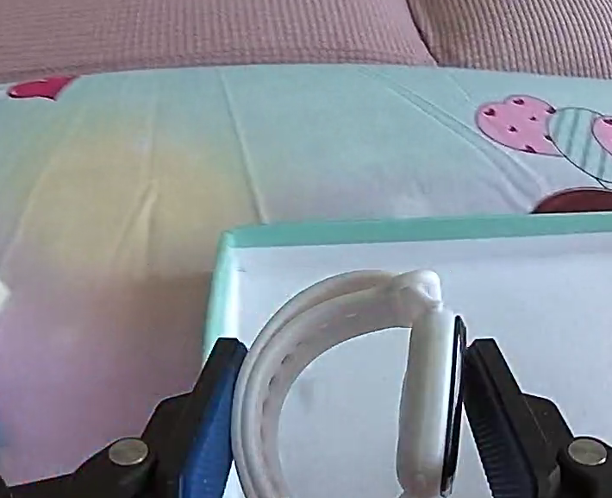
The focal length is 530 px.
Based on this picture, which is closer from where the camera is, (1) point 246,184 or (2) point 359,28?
(1) point 246,184

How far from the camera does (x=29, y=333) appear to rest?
0.753 feet

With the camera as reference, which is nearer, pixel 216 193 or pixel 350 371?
pixel 350 371

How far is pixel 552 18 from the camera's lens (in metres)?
0.410

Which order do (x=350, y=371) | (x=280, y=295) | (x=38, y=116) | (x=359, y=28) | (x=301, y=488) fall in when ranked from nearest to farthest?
(x=301, y=488), (x=350, y=371), (x=280, y=295), (x=38, y=116), (x=359, y=28)

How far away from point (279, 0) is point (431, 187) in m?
0.242

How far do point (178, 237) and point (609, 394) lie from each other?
0.719 feet

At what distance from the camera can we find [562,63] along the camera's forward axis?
39.8cm

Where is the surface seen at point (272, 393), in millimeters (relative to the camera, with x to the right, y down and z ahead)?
(-8, 33, 117)

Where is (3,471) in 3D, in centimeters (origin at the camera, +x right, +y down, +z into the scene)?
(-13.5, 9.9, 19.3)

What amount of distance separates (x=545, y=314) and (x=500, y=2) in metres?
0.330

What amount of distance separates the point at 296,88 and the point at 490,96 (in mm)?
129

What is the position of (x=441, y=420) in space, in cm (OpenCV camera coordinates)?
(2.5, 3.3, 9.6)

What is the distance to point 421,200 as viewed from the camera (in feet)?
0.891

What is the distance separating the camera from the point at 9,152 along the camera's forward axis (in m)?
0.296

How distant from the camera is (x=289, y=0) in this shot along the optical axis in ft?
1.361

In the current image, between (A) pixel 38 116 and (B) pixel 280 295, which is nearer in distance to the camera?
(B) pixel 280 295

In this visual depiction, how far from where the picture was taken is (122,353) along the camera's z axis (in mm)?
227

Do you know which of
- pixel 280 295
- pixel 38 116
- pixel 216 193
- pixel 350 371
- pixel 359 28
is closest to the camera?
pixel 350 371

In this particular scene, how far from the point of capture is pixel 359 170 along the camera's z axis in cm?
28.4

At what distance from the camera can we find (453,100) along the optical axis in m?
0.323

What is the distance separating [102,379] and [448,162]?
0.212 metres

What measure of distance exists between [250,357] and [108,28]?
375mm
